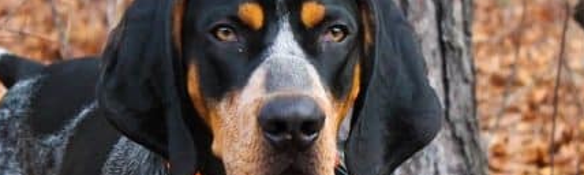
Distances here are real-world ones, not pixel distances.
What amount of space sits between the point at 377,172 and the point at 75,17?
829cm

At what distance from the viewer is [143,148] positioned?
3.35 m

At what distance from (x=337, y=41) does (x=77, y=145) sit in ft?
4.43

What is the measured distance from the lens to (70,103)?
14.1 feet

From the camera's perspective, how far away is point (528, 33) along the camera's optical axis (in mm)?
11604

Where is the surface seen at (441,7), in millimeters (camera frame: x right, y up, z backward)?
(472, 253, -4626)

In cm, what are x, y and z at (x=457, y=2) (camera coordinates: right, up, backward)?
(53, 27, -467)

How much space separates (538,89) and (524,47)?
5.90 ft

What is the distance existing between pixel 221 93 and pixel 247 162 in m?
0.16

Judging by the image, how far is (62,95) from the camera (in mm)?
4348

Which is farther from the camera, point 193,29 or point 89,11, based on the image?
point 89,11

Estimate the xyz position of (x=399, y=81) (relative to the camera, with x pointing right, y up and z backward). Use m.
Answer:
(0.22, 0.01, -3.01)

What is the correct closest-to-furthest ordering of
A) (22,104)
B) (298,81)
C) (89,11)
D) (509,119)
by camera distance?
(298,81), (22,104), (509,119), (89,11)

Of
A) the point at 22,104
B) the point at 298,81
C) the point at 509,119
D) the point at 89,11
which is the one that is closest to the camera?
the point at 298,81

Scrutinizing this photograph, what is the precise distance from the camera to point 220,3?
289 centimetres

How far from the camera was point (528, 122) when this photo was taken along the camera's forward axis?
27.4 ft

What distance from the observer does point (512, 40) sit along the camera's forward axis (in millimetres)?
10469

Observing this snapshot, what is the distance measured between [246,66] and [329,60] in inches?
6.8

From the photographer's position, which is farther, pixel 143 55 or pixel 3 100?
pixel 3 100

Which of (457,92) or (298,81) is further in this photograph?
(457,92)

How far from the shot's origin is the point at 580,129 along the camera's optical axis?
7.79 meters

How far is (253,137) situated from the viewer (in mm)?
2729

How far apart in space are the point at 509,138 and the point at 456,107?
3.24 m
